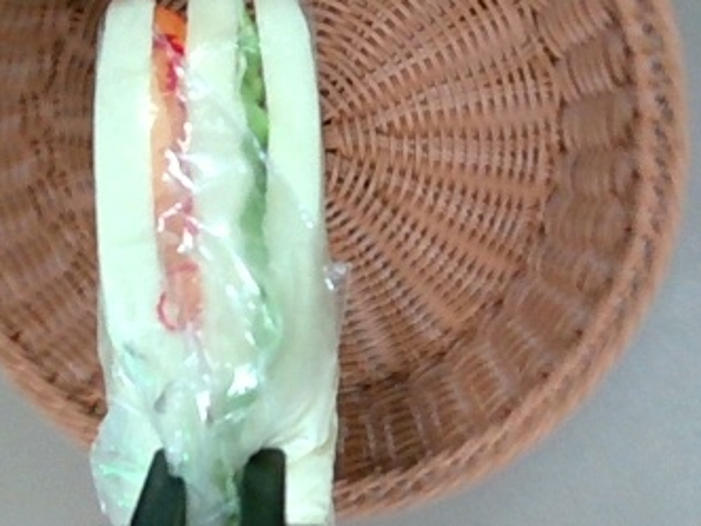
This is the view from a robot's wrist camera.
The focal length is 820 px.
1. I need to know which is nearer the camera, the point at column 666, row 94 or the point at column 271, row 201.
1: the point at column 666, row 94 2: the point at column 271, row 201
2
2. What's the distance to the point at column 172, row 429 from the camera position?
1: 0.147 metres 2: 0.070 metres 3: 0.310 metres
1
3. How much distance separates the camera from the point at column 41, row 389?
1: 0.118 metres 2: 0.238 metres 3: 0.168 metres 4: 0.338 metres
4
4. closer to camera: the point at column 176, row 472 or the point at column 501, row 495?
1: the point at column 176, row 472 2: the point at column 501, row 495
1
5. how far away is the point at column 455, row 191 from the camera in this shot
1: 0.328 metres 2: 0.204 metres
1
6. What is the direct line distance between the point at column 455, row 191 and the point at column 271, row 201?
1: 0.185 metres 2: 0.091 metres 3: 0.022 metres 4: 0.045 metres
1
